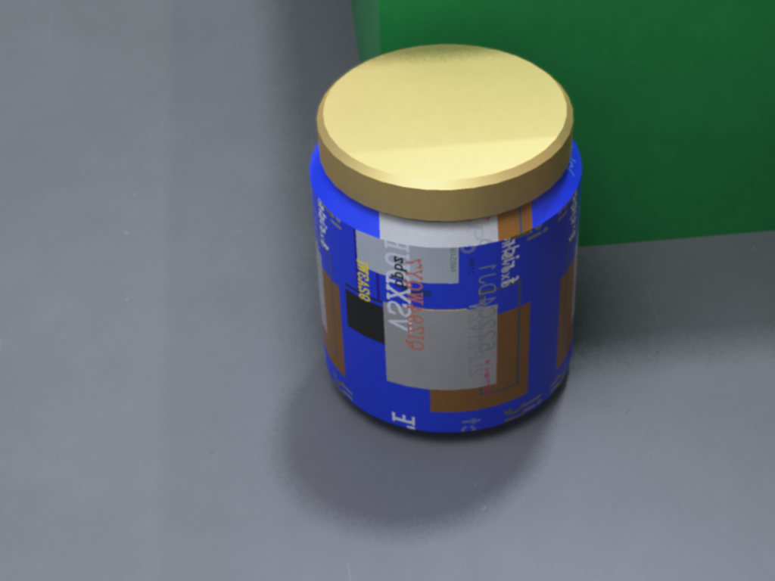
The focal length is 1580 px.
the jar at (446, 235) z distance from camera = 448 millimeters
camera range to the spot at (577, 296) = 553 millimeters
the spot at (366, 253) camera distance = 459 millimeters
